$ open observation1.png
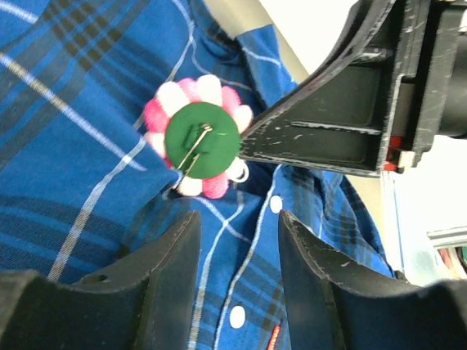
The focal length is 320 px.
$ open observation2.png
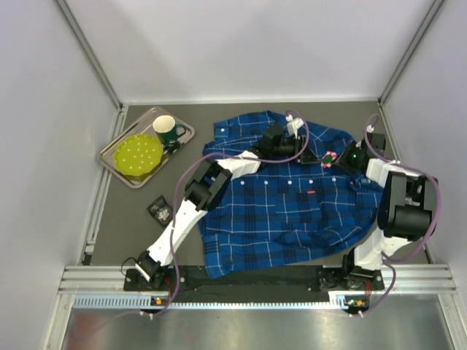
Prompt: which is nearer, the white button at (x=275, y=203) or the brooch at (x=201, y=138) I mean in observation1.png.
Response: The brooch

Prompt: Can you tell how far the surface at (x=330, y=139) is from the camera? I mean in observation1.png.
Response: 0.178 m

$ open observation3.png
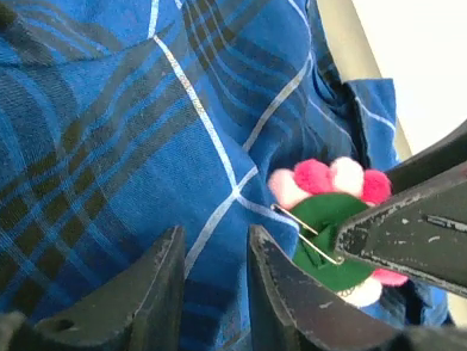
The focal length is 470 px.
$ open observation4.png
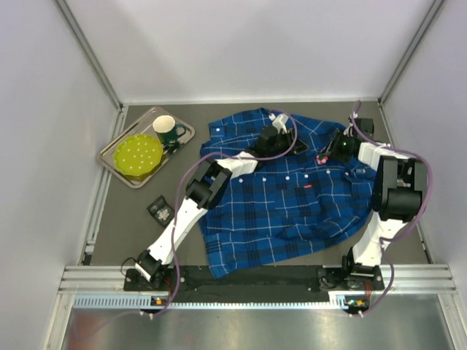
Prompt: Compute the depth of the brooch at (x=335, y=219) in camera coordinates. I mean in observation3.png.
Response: 0.190 m

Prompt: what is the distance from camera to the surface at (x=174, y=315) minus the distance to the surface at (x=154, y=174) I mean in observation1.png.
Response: -0.053 m

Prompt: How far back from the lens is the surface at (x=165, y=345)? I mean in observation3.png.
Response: 0.088 m

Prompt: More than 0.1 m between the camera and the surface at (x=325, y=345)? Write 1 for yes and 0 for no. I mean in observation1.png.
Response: 0

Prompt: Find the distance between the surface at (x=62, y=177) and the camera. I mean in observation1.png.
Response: 0.135 m

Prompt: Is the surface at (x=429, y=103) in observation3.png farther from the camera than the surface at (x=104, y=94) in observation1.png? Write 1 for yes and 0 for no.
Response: 1

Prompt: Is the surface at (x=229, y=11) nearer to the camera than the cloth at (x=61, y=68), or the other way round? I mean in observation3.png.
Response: The cloth at (x=61, y=68)

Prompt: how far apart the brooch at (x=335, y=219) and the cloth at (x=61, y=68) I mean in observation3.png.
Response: 0.125 m

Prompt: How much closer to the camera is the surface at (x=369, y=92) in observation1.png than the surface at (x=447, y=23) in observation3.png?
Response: 0.263 m

